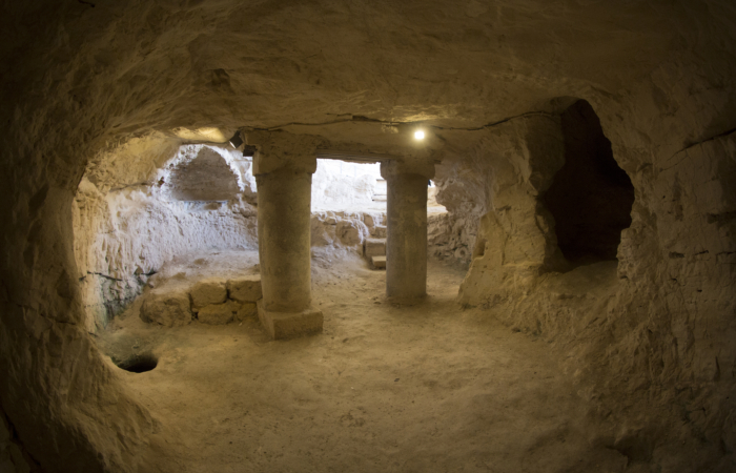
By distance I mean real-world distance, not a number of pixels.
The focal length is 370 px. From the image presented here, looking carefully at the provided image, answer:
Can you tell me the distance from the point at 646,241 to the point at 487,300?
2.51 m

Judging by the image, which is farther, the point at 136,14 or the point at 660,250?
the point at 660,250

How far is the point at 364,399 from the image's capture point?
11.4 feet

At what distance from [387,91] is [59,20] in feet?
8.13

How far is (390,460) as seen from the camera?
8.82 ft

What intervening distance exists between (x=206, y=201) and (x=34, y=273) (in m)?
7.21

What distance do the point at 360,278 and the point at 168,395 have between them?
4.85 m

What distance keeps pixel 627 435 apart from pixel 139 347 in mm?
5439

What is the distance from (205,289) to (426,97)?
4270 millimetres

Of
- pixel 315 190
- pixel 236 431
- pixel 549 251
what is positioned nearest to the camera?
pixel 236 431

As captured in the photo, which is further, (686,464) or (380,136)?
(380,136)

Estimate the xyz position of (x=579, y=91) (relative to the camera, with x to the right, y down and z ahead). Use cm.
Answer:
(193, -132, 333)

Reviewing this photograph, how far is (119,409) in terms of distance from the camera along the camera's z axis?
98.7 inches

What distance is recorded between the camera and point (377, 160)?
19.6ft

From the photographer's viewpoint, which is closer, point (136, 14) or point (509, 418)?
point (136, 14)

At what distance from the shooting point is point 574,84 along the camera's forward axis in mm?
3213

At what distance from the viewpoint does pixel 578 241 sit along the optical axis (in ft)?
18.1

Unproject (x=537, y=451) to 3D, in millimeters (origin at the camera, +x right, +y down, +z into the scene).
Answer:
(1249, 1582, 2695)

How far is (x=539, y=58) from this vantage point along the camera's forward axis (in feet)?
9.37

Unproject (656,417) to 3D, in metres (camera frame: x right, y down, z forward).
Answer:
(2.13, 1.34, 2.71)

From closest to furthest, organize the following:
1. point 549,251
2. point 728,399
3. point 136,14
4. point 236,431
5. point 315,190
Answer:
point 136,14
point 728,399
point 236,431
point 549,251
point 315,190

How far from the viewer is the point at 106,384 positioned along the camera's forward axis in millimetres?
2477

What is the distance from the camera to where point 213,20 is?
236cm
